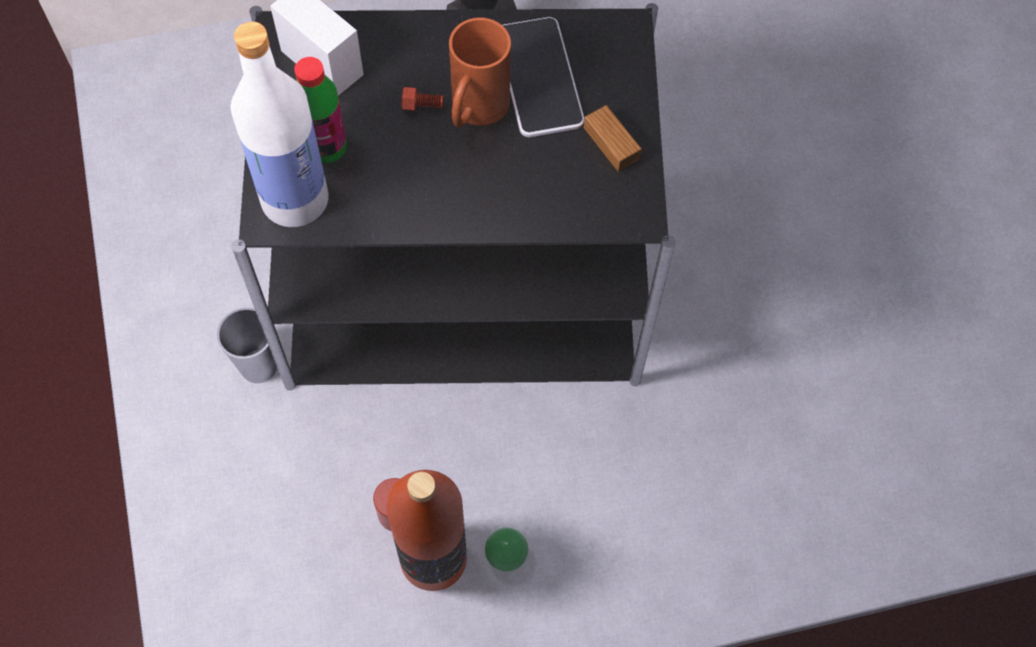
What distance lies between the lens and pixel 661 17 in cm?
215.5

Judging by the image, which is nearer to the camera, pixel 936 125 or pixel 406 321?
pixel 406 321

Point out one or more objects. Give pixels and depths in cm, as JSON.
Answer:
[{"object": "mug", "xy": [479, 83], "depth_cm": 150.5}, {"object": "block", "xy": [612, 137], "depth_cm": 154.9}]

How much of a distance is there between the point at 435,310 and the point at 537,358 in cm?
24.5

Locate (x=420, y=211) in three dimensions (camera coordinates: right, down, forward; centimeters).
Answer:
(-10.9, -12.6, 153.3)

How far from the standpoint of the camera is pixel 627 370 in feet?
6.229

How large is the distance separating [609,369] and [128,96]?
84.7 centimetres

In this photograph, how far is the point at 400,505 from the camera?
60.90 inches

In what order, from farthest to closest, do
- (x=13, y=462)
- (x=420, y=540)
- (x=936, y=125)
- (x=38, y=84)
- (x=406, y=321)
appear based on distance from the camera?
(x=38, y=84) > (x=13, y=462) > (x=936, y=125) > (x=406, y=321) > (x=420, y=540)

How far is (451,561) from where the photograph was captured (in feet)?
5.493

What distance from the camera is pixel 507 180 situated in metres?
1.551

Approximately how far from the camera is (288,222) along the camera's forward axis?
4.963ft

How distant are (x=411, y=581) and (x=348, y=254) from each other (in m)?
0.429

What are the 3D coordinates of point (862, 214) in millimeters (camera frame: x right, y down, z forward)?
(506, -160, 2012)

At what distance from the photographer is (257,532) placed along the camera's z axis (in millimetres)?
1802

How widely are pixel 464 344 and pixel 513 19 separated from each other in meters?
0.483

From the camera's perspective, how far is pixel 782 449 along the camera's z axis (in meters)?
1.860

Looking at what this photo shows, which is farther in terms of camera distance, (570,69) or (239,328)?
(239,328)
